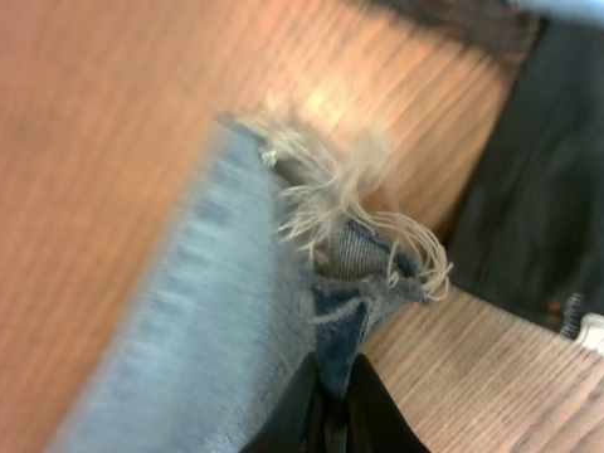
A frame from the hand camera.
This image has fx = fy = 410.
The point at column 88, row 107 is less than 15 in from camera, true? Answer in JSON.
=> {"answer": true}
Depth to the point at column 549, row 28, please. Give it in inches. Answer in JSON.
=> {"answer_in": 5.7}
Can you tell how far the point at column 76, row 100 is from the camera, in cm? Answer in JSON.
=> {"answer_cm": 20.3}
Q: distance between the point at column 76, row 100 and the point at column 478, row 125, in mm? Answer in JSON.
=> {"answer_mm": 186}
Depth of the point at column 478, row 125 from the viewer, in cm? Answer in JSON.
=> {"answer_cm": 16.1}
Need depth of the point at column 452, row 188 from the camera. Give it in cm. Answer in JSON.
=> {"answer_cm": 16.7}
